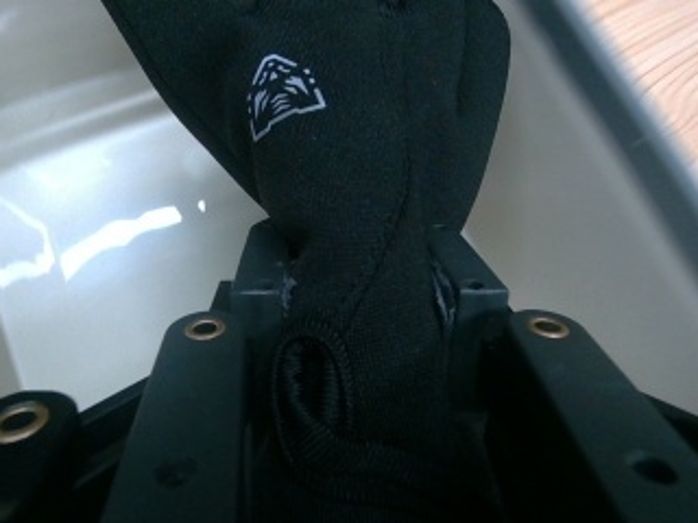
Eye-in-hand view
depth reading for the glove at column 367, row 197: 9 centimeters.
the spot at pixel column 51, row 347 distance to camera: 16 centimeters.
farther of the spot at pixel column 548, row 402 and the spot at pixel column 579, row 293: The spot at pixel column 579, row 293.
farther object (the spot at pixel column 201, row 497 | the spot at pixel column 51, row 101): The spot at pixel column 51, row 101.
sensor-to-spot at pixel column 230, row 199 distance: 19 centimeters.
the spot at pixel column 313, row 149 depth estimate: 9 centimeters.
